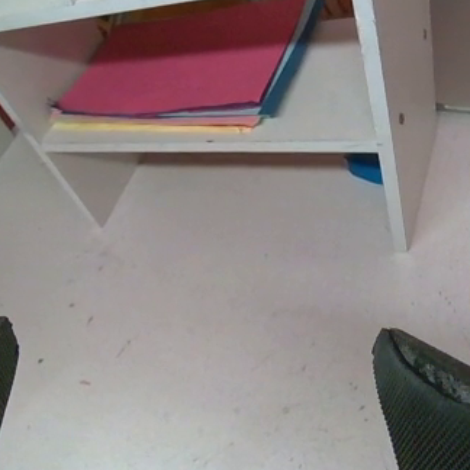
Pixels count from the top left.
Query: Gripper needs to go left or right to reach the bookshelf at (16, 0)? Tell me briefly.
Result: Left, that's it.
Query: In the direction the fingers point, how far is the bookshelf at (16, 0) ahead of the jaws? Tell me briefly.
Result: 34.2 cm forward.
